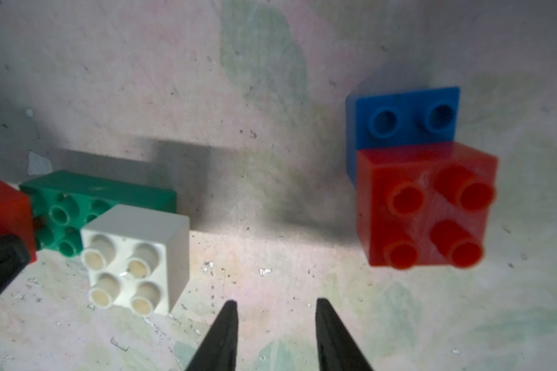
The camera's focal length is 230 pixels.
Determine the left-right offset of the blue brick at column 404, row 118 from the fingertips. Report lengths in cm. 4.3 cm right
Forward distance along the approach axis, fingertips to the blue brick at column 404, row 118 in cm? Roughly 1.3 cm
How much up or down, in tool terms, separates the jaws' aim from the blue brick at column 404, row 118 in cm? 6.9 cm up
